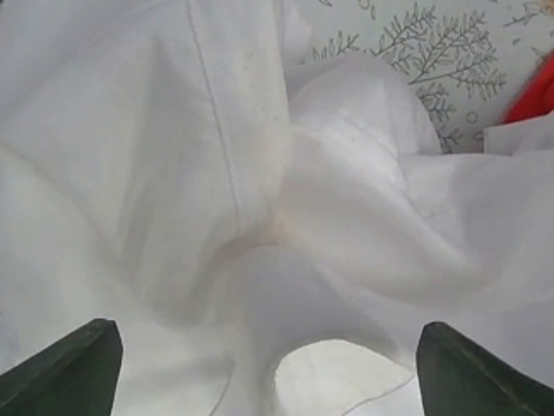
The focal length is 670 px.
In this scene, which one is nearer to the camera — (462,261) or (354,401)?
(462,261)

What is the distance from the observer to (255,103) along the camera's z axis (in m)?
0.170

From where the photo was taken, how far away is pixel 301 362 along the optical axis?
238 mm

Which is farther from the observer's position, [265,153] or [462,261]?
[462,261]

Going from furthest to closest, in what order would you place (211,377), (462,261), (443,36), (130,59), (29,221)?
(443,36) > (211,377) > (462,261) > (29,221) > (130,59)

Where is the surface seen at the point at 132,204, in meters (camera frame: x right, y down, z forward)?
(-0.041, -0.001, 0.191)

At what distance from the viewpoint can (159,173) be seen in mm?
183

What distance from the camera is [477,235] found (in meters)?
0.233

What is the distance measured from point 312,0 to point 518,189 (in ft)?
0.475

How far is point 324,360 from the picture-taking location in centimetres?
24.0

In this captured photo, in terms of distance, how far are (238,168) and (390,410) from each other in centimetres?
12.5

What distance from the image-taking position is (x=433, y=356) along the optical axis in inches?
5.31

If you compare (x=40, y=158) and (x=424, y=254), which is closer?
(x=40, y=158)

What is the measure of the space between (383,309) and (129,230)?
78 millimetres

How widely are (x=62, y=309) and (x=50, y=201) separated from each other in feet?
0.126

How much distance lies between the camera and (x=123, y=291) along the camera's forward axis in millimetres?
211

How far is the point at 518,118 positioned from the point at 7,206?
0.265 metres

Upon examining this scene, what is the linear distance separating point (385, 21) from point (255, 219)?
7.40 inches

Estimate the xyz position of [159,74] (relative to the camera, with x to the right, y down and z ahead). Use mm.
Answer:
(-29, -33, 169)

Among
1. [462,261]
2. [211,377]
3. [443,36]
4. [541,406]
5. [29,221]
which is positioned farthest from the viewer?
[443,36]

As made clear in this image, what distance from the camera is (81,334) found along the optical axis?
131mm

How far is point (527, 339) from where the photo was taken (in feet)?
0.621

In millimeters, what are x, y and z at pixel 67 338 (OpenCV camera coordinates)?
(-41, 26, 130)
